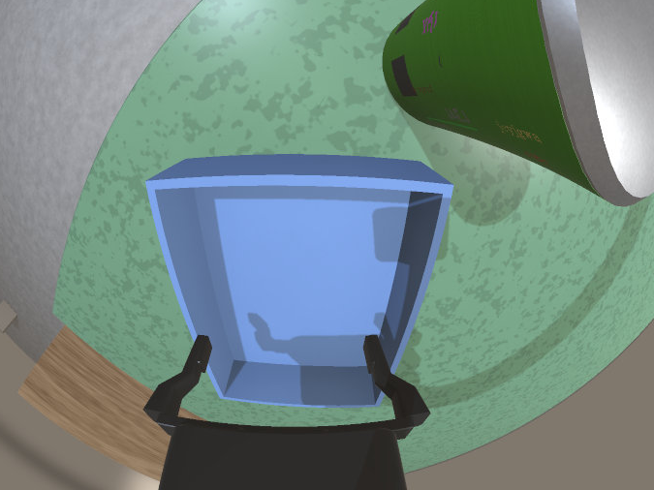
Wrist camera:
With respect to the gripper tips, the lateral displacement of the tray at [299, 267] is 0.8 cm right.
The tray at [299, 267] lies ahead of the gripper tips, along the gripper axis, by 4.8 cm.
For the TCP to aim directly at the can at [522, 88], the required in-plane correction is 4.9 cm right and 13.2 cm up.
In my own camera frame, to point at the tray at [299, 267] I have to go up.
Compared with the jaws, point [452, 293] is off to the right.
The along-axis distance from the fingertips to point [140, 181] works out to 5.7 cm.
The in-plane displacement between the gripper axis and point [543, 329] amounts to 28.3 cm right and 6.6 cm down.
